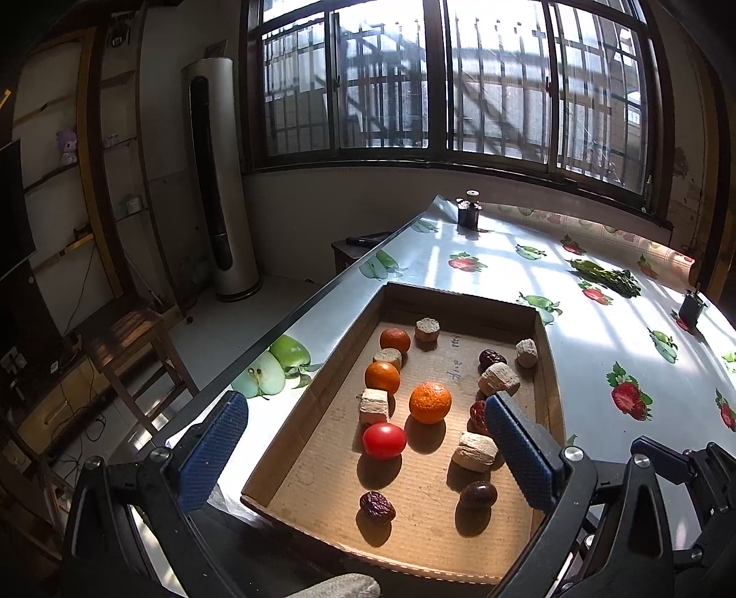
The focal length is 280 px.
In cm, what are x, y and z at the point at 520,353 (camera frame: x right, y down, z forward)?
(16.4, 4.7, 27.0)

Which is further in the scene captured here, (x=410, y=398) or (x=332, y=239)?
(x=332, y=239)

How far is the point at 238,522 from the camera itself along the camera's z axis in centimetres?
14.5

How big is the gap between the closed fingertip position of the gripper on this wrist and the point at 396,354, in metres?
0.143

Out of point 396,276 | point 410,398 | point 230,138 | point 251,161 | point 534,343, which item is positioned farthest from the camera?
point 251,161

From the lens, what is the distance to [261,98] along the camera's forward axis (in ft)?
4.963

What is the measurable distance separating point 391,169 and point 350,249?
49.2cm

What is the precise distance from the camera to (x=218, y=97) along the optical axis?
116.7 centimetres

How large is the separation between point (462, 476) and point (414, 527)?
0.179ft

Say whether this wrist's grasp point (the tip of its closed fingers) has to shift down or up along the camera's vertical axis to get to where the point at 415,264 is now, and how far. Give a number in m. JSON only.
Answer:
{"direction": "up", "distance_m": 0.117}

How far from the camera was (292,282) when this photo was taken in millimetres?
2077

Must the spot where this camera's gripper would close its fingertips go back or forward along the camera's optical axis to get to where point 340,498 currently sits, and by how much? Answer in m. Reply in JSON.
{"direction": "forward", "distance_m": 0.041}

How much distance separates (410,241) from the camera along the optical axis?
1.846ft

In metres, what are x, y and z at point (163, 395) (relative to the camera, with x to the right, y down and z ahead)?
(-1.014, 0.429, 1.097)

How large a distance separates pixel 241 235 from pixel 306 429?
184.2 centimetres

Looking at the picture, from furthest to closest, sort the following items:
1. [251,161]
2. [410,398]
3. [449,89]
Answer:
[251,161] → [449,89] → [410,398]

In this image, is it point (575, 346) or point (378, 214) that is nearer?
point (575, 346)

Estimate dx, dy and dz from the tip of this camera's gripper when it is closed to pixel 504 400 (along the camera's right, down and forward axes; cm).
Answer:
(5.2, -0.1, -3.7)

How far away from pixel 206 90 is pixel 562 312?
1.953 m

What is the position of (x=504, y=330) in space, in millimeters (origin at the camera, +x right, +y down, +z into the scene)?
(172, 26, 324)

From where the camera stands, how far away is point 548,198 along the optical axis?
3.505 ft

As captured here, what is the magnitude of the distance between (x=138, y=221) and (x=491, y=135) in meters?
2.081

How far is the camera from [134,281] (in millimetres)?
1329

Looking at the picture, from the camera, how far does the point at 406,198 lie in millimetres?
1394

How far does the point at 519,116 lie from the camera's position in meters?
1.031

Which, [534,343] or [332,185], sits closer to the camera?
[534,343]

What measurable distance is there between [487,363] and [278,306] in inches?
67.06
